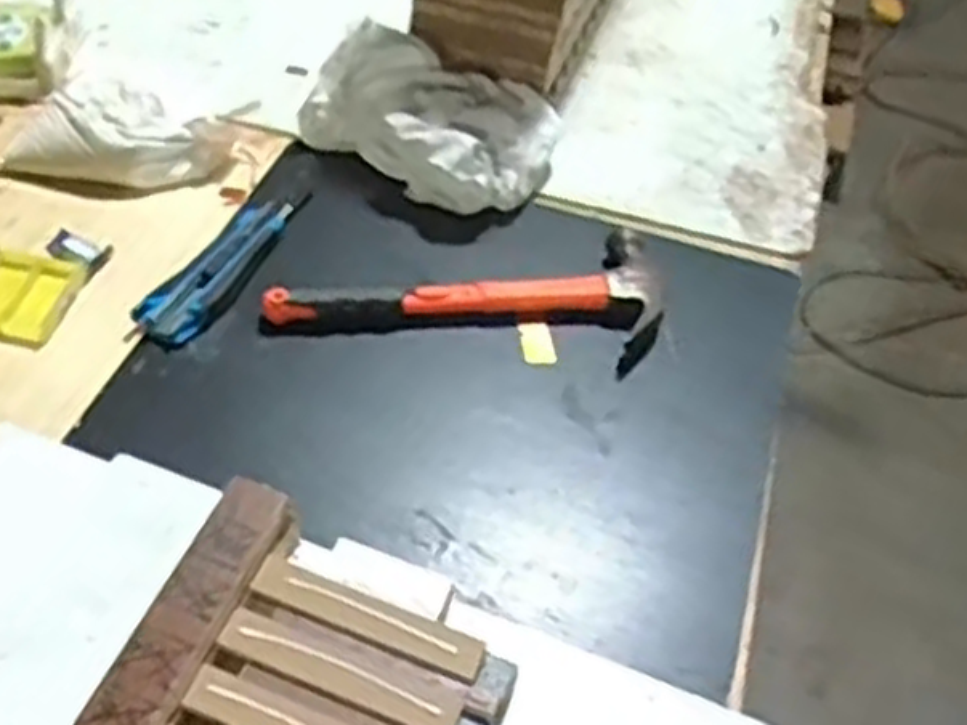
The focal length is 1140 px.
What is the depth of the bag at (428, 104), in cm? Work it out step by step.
Edges: (316, 76), (548, 178)
Physical span across the view ≈ 18.1 cm
Span in the image = √((548 − 316)² + (178 − 76)²) = 253 px
Depth = focal length × physical span ÷ span in the image = 1140 × 18.1 ÷ 253 = 81.6 cm
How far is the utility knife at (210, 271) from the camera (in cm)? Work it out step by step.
Edges: (148, 337), (310, 194)
Physical span across the view ≈ 14.0 cm
Span in the image = √((310 − 148)² + (337 − 194)²) = 216 px
Depth = focal length × physical span ÷ span in the image = 1140 × 14.0 ÷ 216 = 73.9 cm
